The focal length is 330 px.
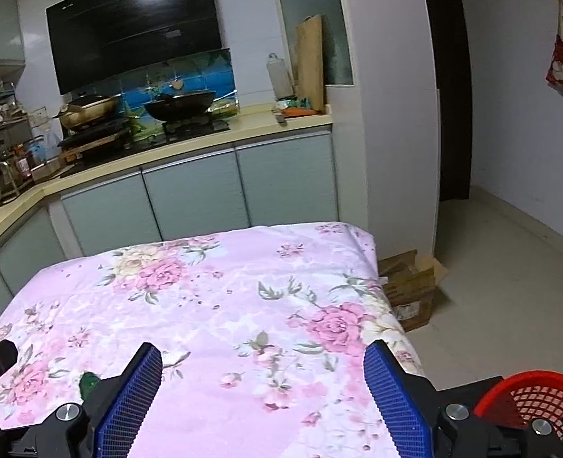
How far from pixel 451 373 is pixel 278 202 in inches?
36.67

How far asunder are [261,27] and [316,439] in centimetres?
176.3

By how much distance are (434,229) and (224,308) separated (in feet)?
3.47

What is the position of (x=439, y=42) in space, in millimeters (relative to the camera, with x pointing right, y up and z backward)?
(1059, 1272, -1729)

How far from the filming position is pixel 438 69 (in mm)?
1813

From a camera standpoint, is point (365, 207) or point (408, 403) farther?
point (365, 207)

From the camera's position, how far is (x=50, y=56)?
1.22 m

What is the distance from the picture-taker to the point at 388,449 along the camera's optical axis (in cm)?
20.6

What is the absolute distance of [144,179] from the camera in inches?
44.81

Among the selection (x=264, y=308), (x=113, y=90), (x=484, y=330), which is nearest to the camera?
(x=264, y=308)

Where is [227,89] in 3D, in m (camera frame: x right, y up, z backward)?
(-0.271, 0.737, -1.584)

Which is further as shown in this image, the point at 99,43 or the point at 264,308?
the point at 99,43

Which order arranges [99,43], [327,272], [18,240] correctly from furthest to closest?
1. [99,43]
2. [18,240]
3. [327,272]

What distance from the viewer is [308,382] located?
284 millimetres

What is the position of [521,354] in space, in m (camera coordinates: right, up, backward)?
(0.944, -0.449, -0.933)

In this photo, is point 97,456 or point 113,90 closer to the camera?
point 97,456

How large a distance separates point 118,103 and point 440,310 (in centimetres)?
168.1

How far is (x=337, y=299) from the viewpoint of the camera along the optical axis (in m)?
0.39

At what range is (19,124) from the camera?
4.037 feet

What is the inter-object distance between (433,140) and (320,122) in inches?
16.98

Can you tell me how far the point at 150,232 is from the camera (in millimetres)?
1225

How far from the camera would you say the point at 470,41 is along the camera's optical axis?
5.642 feet

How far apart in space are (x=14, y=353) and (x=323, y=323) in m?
0.31
